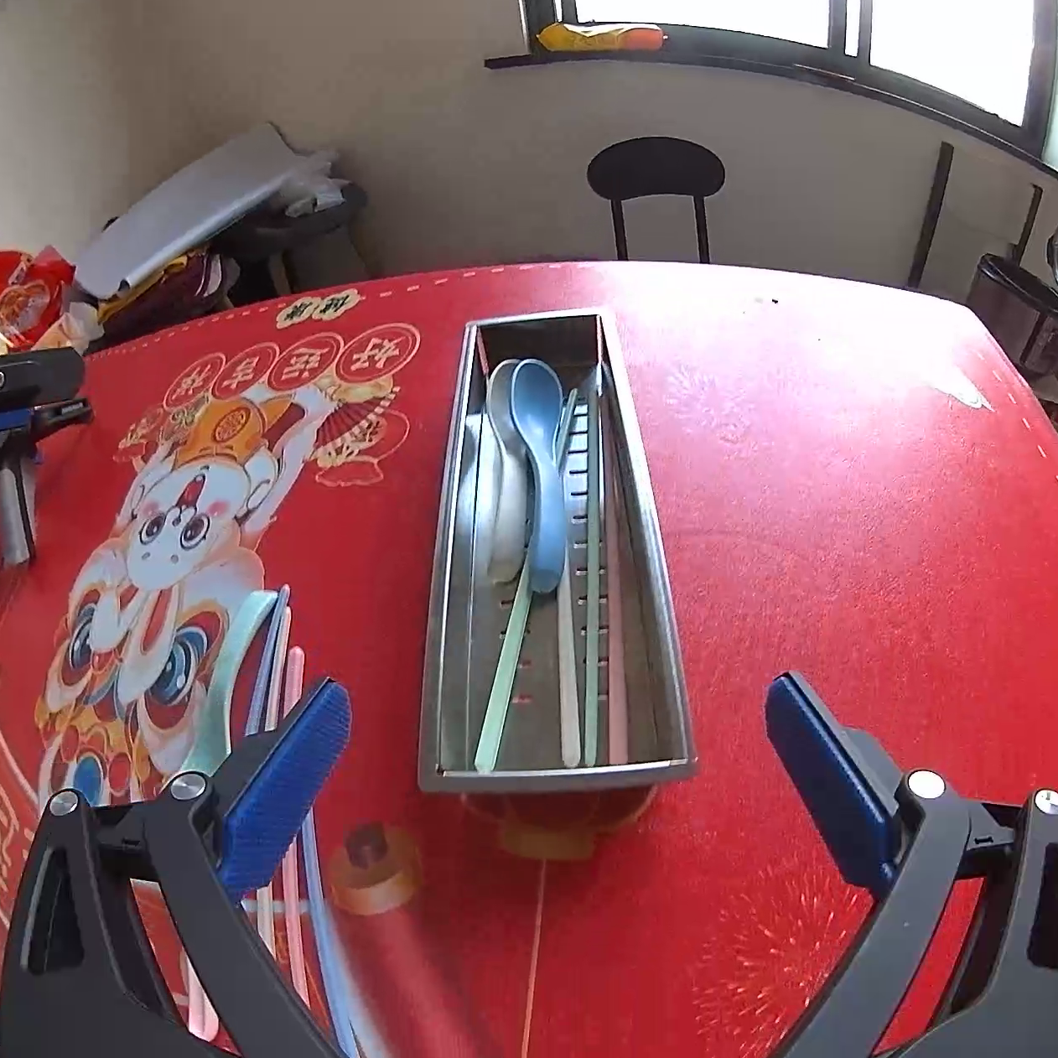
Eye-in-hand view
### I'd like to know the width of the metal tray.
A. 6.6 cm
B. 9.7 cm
B

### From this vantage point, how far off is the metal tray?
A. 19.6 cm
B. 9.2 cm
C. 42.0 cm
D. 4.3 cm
A

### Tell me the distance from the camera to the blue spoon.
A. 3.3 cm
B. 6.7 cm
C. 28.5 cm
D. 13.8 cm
C

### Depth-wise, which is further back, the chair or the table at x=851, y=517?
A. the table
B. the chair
B

